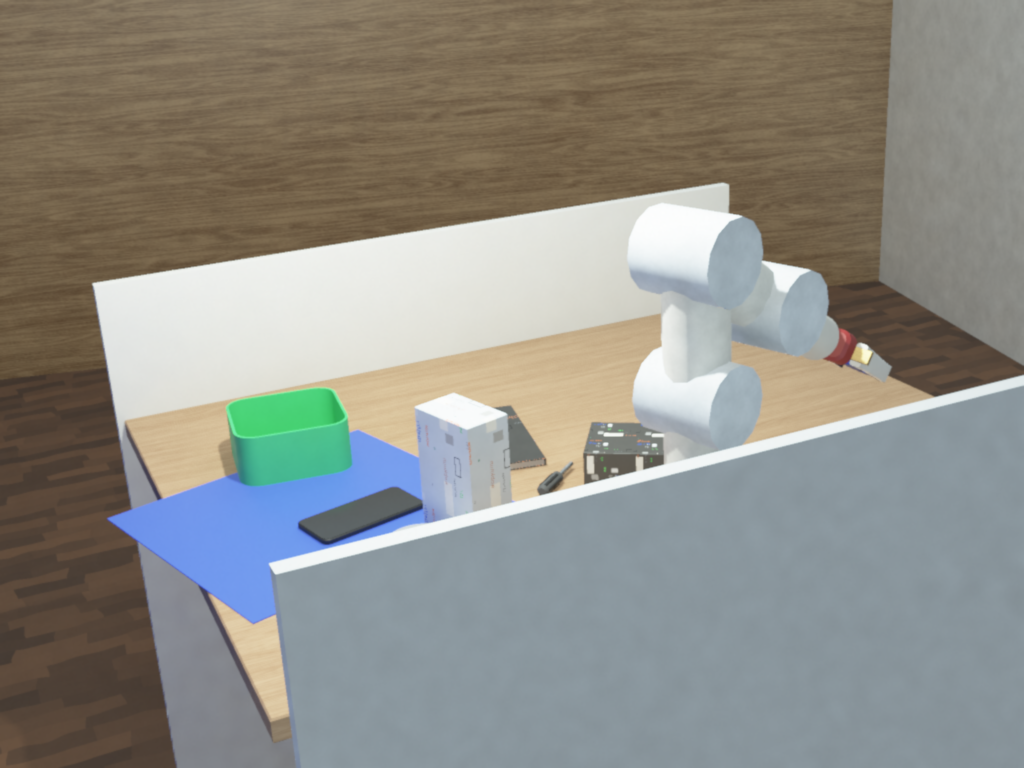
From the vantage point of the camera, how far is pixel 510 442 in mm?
1835

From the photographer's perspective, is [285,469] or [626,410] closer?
[285,469]

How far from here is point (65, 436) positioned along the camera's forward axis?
4.307 meters

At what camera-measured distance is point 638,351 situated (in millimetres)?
2196

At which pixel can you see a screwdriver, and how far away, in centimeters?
[553, 480], 170.4 centimeters

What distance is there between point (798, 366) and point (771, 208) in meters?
3.279

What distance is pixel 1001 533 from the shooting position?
1.371 meters

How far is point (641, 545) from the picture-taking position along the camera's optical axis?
3.853 feet

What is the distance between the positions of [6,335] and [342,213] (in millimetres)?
1316

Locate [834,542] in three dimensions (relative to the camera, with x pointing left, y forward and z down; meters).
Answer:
(-0.315, 1.274, 0.155)

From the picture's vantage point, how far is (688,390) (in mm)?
1407

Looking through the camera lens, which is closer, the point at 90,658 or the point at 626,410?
the point at 626,410

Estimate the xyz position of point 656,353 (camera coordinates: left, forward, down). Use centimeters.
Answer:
(-16.2, 146.2, -3.4)

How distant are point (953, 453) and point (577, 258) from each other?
106.2cm

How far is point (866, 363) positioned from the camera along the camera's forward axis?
1584 mm

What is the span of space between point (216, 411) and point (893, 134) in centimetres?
384.8

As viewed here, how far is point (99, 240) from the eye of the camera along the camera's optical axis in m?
4.765

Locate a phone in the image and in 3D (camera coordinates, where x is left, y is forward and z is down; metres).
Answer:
(360, 515), at (0.192, 1.649, 0.166)

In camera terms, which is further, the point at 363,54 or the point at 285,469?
the point at 363,54
